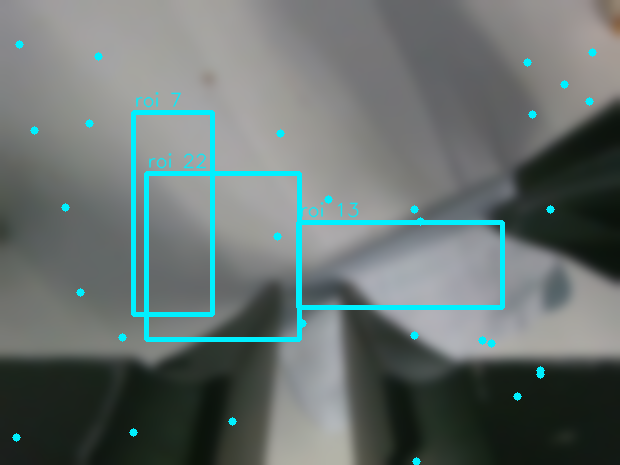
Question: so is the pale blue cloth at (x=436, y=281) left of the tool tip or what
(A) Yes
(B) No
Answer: (B)

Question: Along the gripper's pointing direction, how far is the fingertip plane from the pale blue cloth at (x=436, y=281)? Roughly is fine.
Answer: 1 cm.

